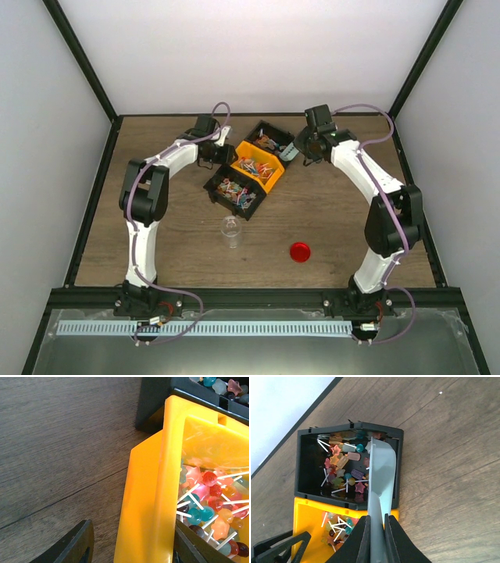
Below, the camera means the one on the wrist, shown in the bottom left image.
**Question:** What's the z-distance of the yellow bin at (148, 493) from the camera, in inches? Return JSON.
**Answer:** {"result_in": 4.0}

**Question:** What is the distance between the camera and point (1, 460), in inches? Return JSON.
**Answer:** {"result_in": 4.8}

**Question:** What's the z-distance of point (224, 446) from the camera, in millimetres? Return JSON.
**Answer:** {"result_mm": 112}

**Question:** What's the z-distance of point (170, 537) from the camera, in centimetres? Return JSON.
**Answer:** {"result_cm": 7.2}

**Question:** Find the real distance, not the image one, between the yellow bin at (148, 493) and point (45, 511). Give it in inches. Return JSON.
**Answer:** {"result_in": 3.2}

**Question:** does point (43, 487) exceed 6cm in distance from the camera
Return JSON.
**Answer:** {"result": true}

